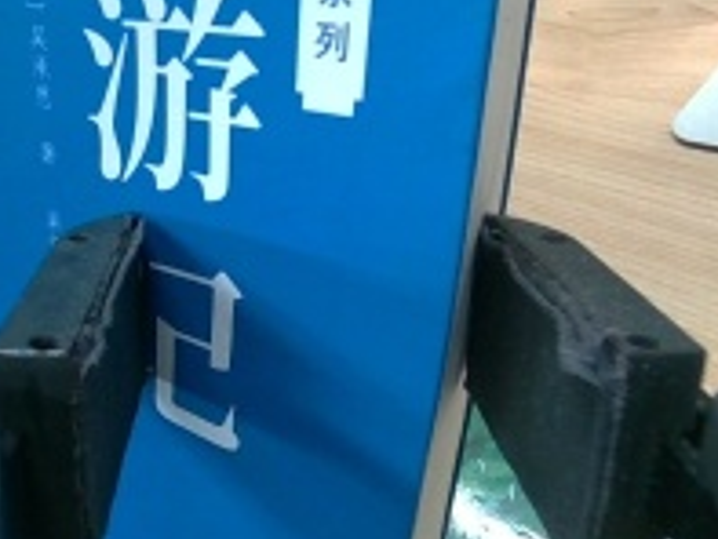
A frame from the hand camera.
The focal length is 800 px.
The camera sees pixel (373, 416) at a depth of 89 mm.
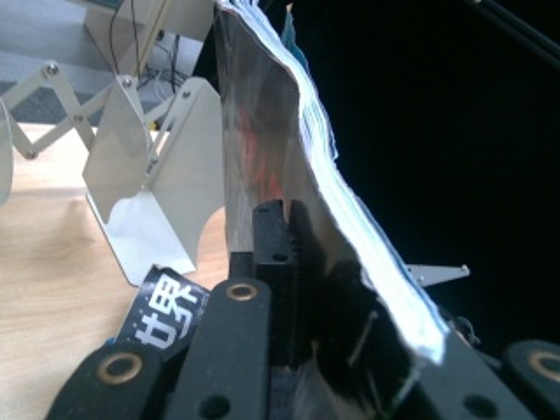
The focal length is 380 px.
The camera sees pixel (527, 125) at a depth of 1032 mm.
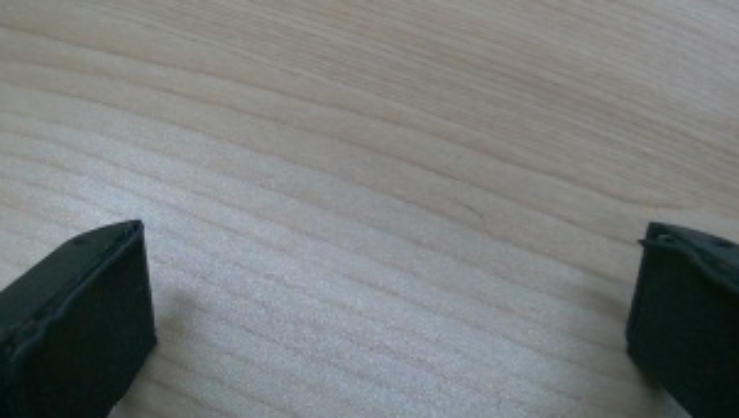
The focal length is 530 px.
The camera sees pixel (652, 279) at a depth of 82 mm.
